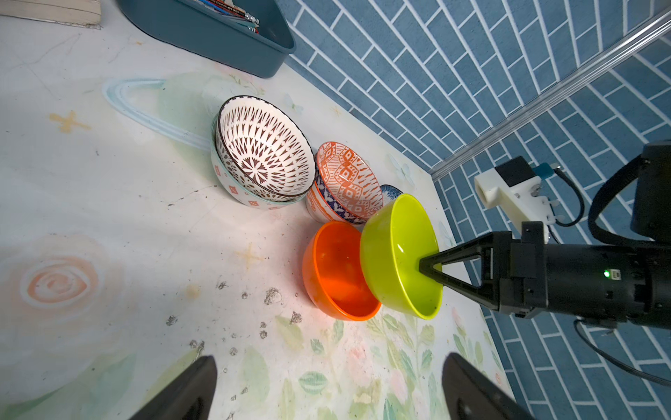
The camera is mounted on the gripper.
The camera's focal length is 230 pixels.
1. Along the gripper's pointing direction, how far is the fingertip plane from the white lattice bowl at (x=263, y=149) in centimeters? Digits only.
24.1
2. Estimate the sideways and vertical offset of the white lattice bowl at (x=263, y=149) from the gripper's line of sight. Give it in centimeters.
left 8.1; up 3.3
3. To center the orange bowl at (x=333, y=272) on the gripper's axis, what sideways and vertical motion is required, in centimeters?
right 0.7; down 9.5
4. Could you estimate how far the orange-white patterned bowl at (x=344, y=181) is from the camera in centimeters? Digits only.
36.0
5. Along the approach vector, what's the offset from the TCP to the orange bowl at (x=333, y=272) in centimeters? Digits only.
17.5
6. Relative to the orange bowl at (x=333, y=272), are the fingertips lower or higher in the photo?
lower
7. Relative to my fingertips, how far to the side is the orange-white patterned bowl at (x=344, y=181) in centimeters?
right 2.5
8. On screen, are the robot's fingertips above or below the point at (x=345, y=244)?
below
